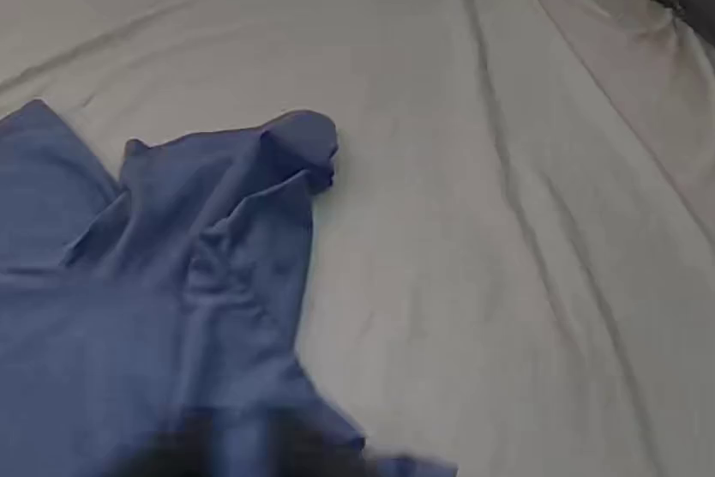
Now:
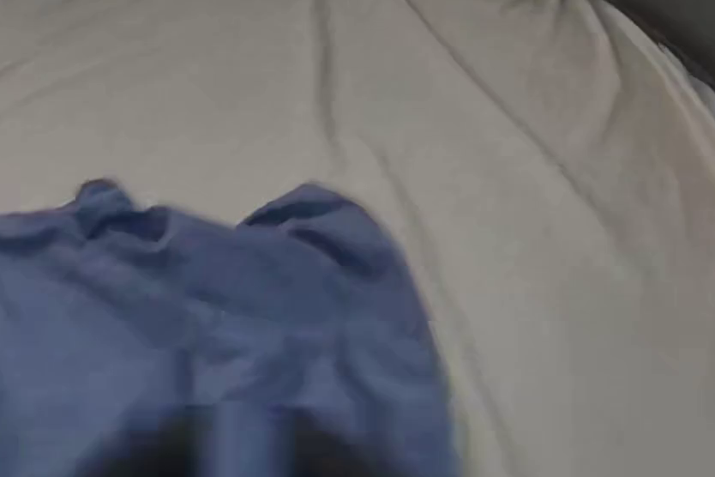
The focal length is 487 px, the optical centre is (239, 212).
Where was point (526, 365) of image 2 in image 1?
[648, 355]
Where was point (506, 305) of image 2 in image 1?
[635, 303]
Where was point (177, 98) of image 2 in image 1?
[348, 69]
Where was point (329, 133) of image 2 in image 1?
[492, 128]
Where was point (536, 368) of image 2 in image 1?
[654, 359]
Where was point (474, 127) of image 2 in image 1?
[611, 147]
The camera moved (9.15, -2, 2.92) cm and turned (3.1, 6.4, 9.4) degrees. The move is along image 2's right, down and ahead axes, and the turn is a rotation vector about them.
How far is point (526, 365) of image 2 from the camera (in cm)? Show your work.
In image 1: (648, 355)
Lens distortion: too large to triangulate
Depth ≈ 22.8 cm
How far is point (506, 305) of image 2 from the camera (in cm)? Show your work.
In image 1: (635, 303)
Lens distortion: too large to triangulate
Depth ≈ 25.6 cm
